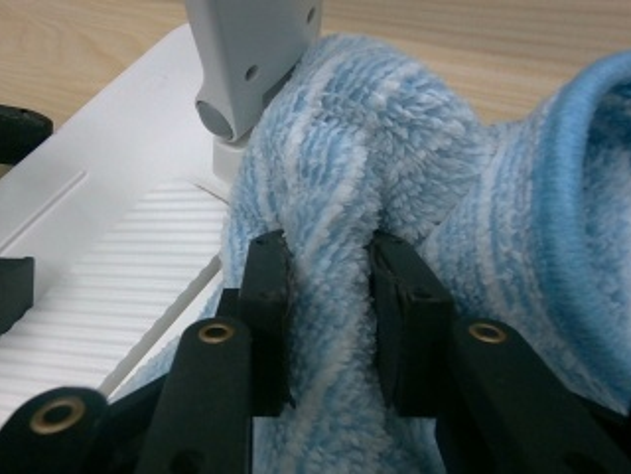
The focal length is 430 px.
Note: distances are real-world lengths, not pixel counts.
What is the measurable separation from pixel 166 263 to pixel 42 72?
0.597 ft

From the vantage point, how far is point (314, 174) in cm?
8.8

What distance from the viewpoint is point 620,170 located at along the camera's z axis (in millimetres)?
107

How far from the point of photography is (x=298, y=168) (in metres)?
0.090

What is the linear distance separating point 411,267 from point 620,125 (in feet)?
0.209

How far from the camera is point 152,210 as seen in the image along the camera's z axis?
5.17 inches

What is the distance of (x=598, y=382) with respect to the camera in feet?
0.250

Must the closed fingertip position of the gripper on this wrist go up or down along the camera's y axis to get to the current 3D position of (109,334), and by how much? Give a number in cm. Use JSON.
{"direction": "down", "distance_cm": 2.0}

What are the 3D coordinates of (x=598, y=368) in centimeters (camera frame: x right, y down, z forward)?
(4.8, 2.2, 7.6)

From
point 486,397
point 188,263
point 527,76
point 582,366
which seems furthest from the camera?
point 527,76

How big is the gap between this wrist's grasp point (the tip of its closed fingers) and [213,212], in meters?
0.038

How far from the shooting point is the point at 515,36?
0.167m

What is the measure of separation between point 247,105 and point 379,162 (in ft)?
0.111

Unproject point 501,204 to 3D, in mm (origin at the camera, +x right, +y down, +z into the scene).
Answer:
(34, -6, 81)

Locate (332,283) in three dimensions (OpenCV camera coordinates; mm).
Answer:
(3, 9, 81)

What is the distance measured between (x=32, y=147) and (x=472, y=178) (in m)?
0.173

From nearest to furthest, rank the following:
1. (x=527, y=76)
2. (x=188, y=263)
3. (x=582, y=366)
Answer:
(x=582, y=366) → (x=188, y=263) → (x=527, y=76)

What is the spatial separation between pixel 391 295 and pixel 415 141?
34mm

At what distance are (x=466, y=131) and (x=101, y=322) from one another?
0.338ft

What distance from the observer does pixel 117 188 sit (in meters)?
0.144

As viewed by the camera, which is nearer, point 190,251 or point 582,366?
point 582,366

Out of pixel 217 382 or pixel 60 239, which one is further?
pixel 60 239

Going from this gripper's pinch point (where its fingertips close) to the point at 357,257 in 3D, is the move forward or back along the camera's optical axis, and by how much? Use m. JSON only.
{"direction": "back", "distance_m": 0.029}

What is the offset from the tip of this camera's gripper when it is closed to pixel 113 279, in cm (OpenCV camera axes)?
(-6.0, 0.6, 0.8)

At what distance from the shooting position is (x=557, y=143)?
0.254ft

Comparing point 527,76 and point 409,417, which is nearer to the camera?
point 409,417

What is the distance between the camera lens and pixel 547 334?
0.077 meters
